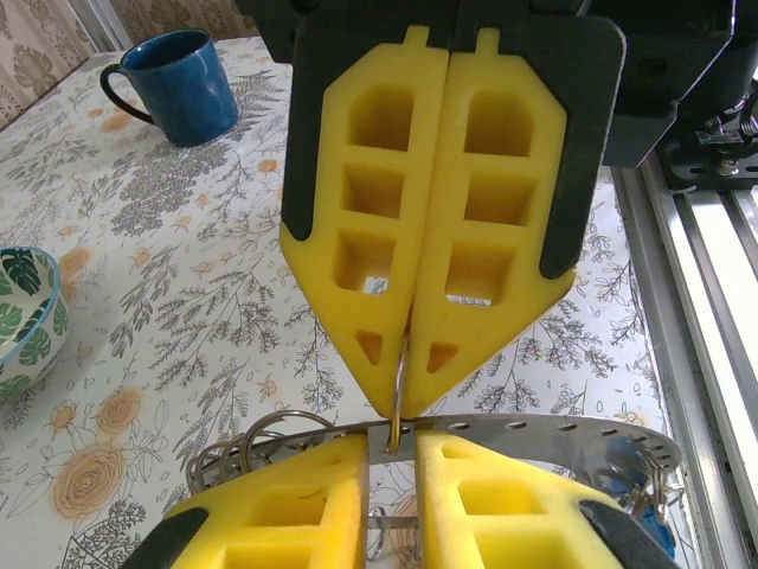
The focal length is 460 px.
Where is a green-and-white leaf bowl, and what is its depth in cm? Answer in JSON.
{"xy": [32, 305], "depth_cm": 33.6}
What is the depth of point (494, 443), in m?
0.12
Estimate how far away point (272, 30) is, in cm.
10.2
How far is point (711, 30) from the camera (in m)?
0.09
